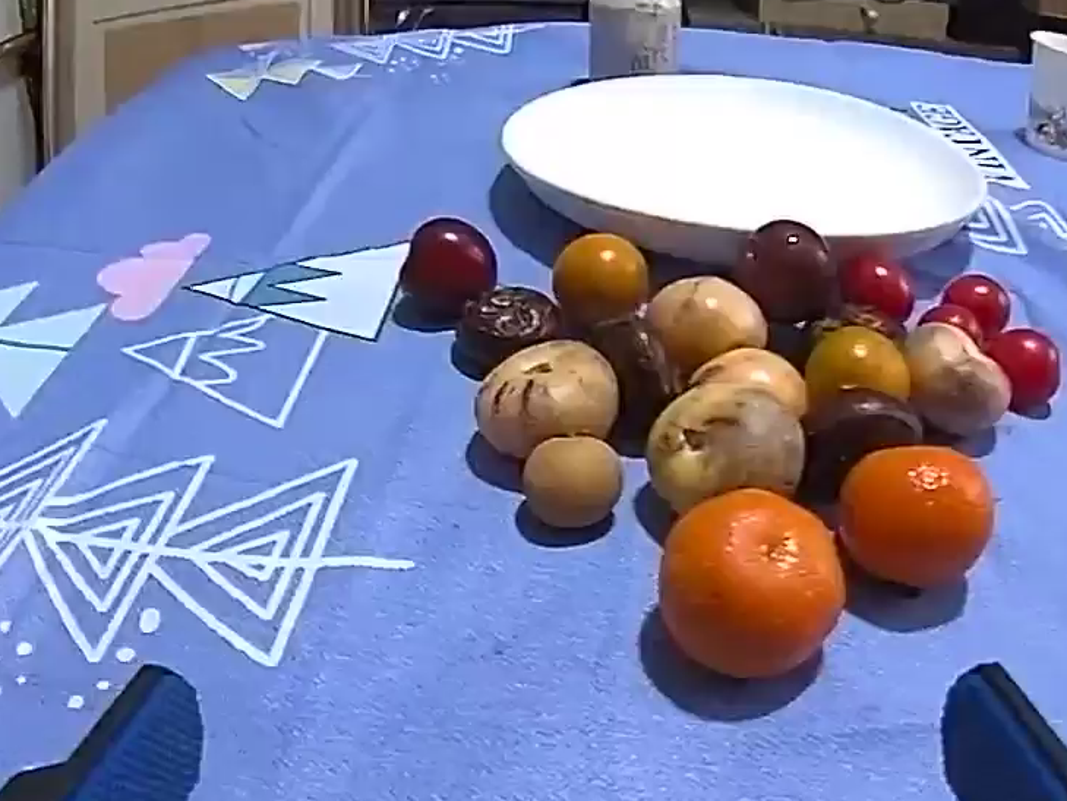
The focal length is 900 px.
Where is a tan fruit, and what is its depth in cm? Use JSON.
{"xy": [553, 388], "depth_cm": 27.8}
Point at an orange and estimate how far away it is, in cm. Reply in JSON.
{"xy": [748, 586], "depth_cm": 20.6}
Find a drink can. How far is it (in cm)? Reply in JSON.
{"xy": [635, 10], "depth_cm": 57.2}
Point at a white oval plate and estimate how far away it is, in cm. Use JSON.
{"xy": [675, 163], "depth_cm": 49.9}
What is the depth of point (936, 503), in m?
0.229
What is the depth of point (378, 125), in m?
0.576
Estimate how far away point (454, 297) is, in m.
0.360
